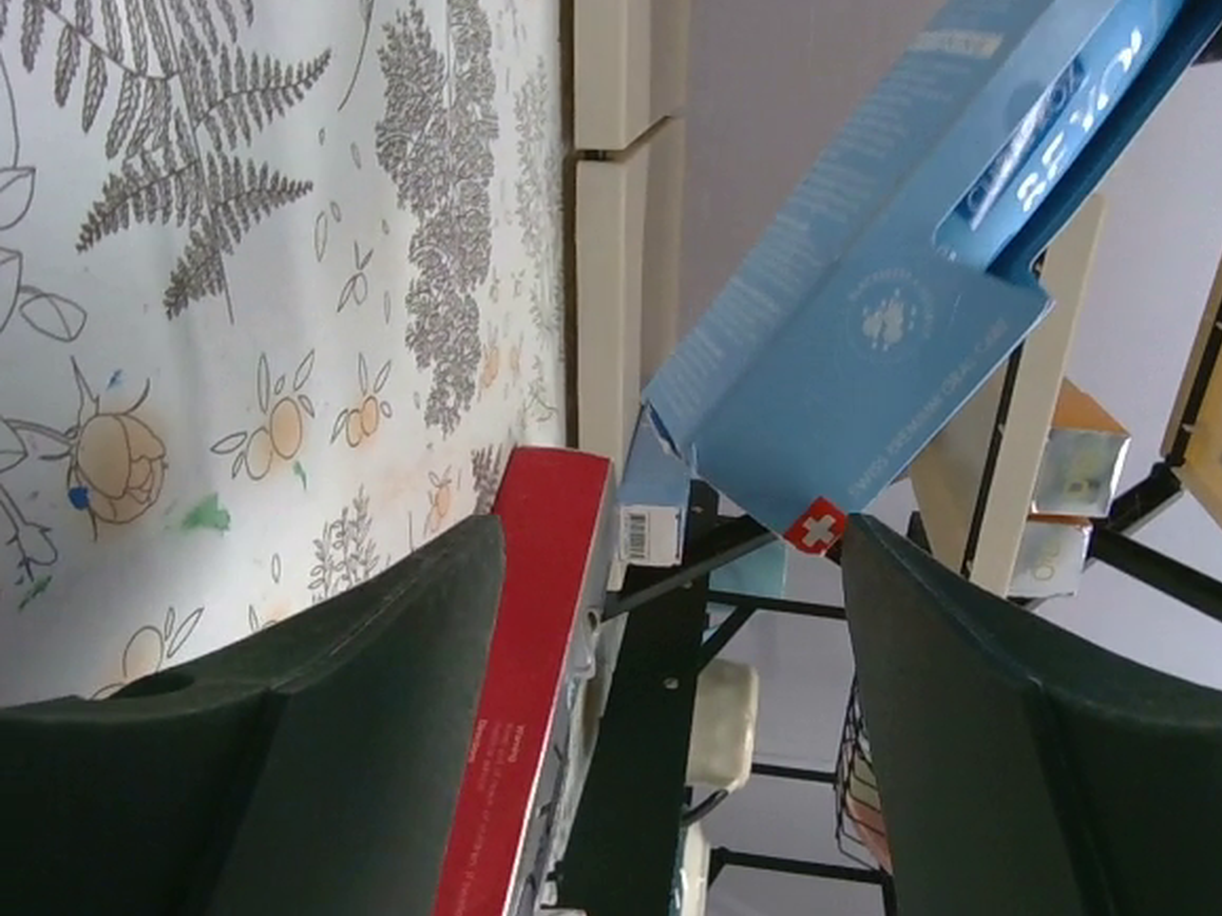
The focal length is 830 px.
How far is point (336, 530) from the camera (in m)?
0.192
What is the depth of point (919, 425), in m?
0.153
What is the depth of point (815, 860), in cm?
69.7
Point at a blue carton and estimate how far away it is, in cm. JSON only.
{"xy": [889, 288], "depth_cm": 14.2}
